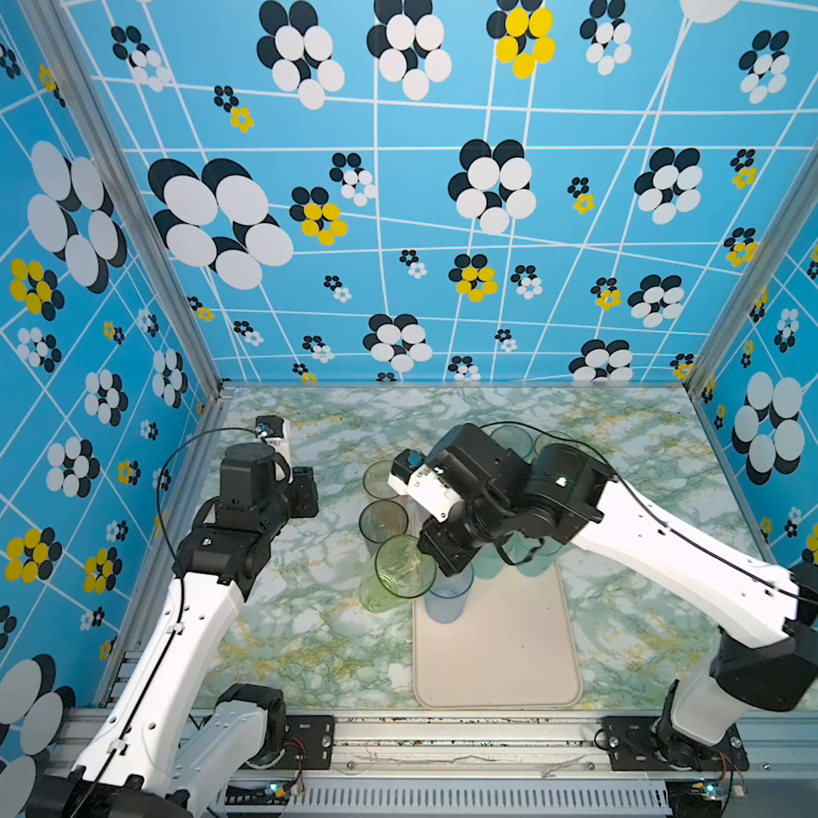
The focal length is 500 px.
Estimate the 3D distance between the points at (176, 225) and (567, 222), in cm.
74.5
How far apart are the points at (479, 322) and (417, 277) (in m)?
0.18
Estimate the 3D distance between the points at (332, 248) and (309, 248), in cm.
4.6
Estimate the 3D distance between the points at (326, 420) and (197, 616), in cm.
71.5
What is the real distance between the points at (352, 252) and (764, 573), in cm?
87.1
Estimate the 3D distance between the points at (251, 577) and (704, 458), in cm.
97.1
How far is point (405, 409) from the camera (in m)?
1.19
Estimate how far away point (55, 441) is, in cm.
74.8
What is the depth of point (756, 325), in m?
1.04
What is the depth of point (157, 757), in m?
0.40
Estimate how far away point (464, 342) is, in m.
1.19
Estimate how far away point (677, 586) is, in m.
0.45
